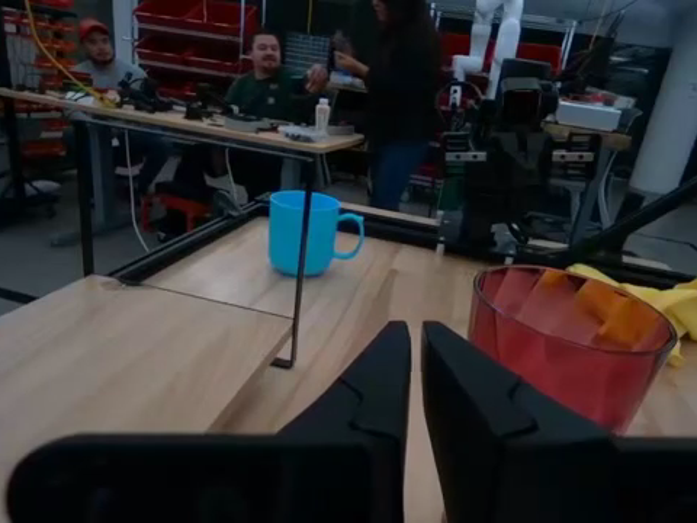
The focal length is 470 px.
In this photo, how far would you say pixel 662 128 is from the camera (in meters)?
3.688

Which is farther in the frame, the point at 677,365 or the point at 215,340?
the point at 677,365

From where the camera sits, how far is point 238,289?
1.768 feet

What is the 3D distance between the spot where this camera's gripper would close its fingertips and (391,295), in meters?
0.464

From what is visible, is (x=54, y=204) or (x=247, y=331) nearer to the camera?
(x=247, y=331)

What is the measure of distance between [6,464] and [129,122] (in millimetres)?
2007

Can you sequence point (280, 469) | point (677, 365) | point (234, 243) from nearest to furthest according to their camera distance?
point (280, 469), point (677, 365), point (234, 243)

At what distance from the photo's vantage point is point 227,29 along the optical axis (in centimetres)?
407.3

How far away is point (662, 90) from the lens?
366.2 cm

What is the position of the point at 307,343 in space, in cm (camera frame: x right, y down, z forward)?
(-3.9, 7.8, 45.1)

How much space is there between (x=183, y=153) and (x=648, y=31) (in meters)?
3.650

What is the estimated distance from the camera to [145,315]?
0.379 m

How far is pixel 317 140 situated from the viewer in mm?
2175

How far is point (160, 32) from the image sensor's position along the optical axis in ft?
13.193

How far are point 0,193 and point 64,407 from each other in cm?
319.0

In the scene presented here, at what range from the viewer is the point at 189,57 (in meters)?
4.008

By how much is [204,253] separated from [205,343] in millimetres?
290

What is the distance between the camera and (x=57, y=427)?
262 millimetres

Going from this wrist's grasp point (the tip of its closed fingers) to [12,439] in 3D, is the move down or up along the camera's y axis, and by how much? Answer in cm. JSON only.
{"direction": "down", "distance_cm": 7.2}

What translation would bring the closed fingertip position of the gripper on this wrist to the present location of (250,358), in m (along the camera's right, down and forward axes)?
(-0.087, 0.049, 0.233)

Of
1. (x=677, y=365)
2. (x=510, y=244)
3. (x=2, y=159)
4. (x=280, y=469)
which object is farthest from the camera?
(x=2, y=159)

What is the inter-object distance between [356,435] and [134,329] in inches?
13.46

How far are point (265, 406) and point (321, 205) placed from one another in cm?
30.1

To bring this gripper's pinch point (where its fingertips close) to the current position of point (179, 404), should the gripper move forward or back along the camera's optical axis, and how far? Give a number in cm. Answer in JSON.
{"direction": "forward", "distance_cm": 18.1}

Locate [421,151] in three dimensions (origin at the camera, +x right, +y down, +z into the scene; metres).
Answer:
(0.333, -0.493, 2.107)

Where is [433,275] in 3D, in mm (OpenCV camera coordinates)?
(119, 19, 649)
